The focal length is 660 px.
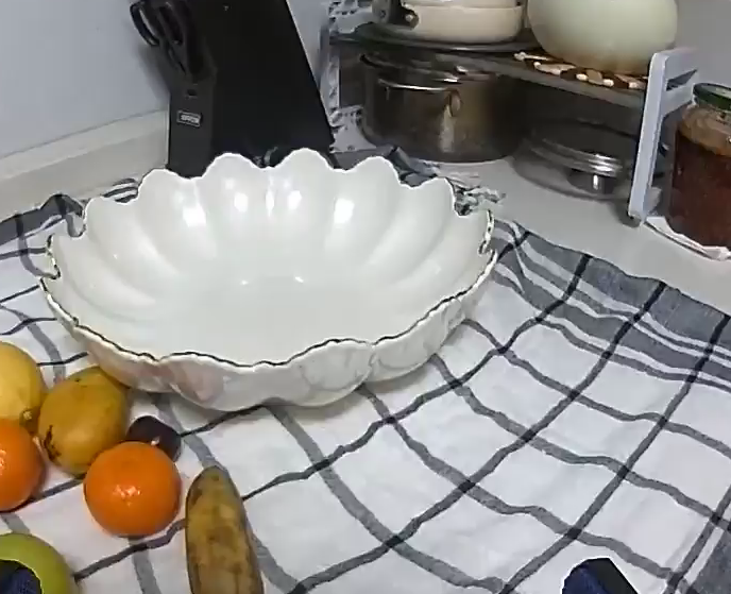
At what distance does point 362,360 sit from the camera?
30.9 centimetres

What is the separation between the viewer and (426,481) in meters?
0.319

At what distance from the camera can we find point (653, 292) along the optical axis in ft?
1.484

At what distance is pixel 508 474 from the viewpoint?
1.066 feet

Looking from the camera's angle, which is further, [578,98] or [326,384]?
[578,98]

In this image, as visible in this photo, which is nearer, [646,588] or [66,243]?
[646,588]

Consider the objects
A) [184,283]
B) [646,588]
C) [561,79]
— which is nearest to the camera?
[646,588]

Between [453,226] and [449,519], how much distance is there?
8.64 inches

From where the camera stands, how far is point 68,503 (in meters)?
0.294

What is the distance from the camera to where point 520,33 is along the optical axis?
0.697 meters

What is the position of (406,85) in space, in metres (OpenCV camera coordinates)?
(0.044, -0.217, 0.648)

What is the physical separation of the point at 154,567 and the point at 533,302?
319 mm

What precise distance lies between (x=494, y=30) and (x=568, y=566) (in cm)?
57.4

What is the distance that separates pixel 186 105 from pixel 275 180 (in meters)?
0.187

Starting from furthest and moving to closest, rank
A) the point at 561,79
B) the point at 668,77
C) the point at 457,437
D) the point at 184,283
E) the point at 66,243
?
the point at 561,79, the point at 668,77, the point at 184,283, the point at 66,243, the point at 457,437

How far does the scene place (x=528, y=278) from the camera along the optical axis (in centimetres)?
49.0

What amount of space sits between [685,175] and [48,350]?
1.849 ft

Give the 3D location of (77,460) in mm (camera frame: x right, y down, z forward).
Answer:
(-142, 79, 294)

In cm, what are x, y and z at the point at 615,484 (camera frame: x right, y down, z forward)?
(13.3, 9.4, 31.7)

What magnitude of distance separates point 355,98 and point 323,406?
53.8 cm

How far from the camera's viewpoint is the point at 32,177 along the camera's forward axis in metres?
0.603

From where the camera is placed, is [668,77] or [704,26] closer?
[668,77]

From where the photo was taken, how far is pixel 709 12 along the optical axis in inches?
24.06
